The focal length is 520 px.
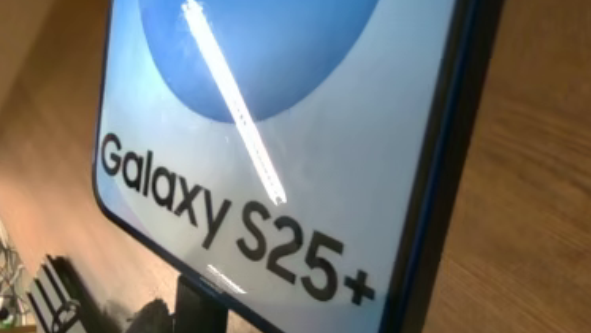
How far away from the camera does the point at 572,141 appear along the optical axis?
0.314 meters

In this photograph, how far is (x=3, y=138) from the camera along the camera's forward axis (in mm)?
756

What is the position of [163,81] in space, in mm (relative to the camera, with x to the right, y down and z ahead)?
(-24, -15, 90)

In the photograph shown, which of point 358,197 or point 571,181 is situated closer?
point 358,197

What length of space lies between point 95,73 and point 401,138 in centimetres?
65.1

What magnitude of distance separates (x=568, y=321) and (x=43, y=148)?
63.1 centimetres

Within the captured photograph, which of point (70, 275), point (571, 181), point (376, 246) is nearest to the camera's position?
point (376, 246)

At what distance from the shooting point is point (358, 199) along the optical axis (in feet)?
0.217

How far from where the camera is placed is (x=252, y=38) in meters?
0.076

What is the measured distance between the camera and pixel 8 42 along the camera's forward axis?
0.755m

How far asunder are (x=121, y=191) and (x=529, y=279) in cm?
27.3

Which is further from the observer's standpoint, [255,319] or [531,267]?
[531,267]

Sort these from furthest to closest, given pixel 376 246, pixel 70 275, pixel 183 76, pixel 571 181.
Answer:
pixel 70 275 > pixel 571 181 > pixel 183 76 > pixel 376 246

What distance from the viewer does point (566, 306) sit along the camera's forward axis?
29.8cm

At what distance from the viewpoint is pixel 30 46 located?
0.782 meters

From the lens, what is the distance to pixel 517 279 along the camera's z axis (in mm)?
314

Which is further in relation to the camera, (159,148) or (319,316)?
(159,148)

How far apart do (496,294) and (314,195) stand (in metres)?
0.281

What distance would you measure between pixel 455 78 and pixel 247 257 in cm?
3.9

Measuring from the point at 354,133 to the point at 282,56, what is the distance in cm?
1.6

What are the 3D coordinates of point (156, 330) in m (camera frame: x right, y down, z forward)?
(-0.023, 0.027, 0.084)

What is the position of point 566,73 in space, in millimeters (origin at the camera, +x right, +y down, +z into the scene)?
(161, -56, 325)

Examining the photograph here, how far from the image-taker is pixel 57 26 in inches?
29.28
